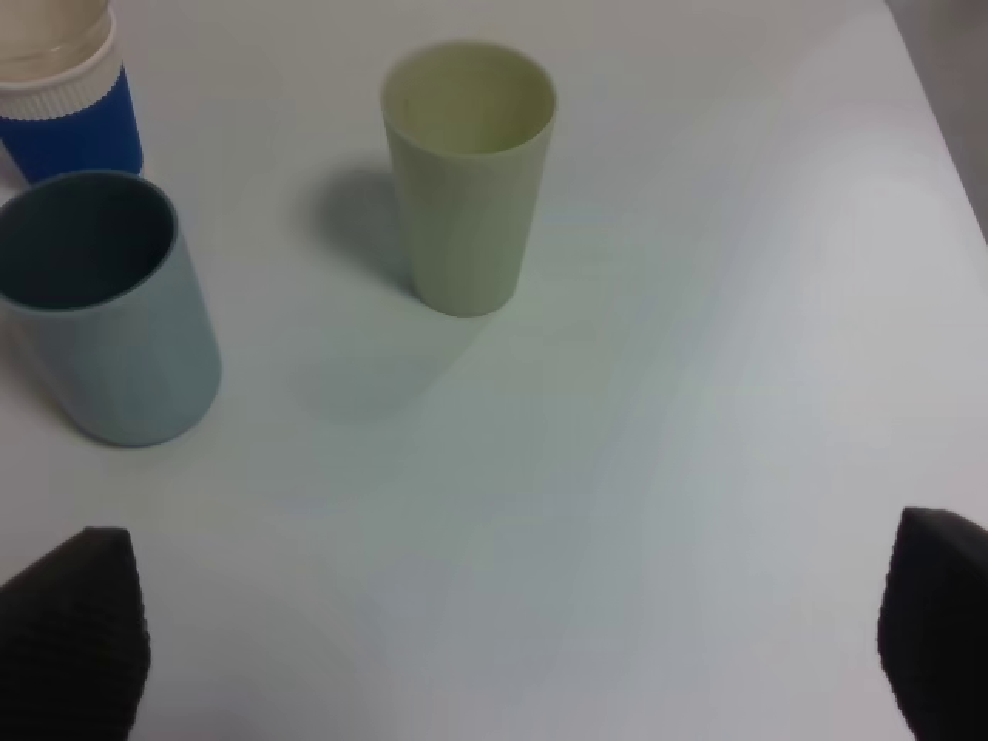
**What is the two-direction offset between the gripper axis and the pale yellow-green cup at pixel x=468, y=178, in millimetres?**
left by 12 mm; up by 7 mm

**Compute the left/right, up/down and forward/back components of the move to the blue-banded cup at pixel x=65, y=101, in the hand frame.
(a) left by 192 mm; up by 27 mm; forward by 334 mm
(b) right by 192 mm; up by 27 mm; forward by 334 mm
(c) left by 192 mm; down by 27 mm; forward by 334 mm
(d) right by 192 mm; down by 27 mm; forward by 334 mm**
a

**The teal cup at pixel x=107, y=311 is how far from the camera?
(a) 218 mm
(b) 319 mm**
b

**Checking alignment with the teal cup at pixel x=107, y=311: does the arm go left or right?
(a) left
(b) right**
a

